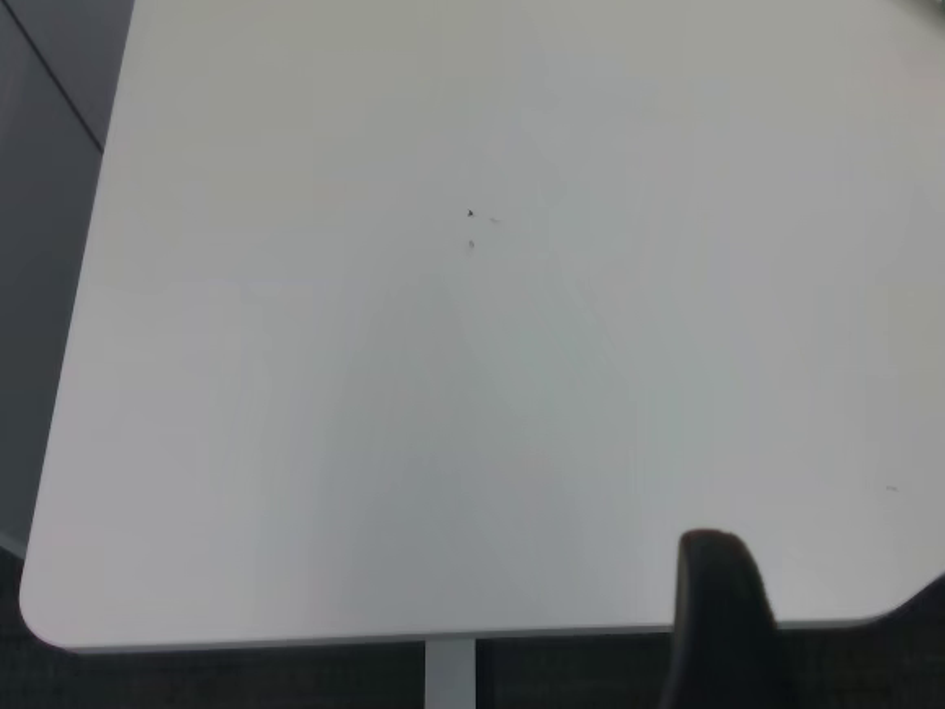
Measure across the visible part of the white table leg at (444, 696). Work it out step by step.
Actual size ≈ 6.0 cm
Opposite edges: (426, 696), (474, 696)
Size in pixels = 474 - 426 = 48 px
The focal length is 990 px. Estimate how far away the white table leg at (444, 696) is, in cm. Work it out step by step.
Depth = focal length · actual size / size in pixels = 990 · 6.0 / 48 = 123.8 cm
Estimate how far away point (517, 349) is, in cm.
55.7
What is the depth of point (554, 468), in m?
0.526
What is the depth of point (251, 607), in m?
0.504
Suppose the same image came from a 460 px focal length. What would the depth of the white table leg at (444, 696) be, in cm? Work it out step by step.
Depth = focal length · actual size / size in pixels = 460 · 6.0 / 48 = 57.5 cm
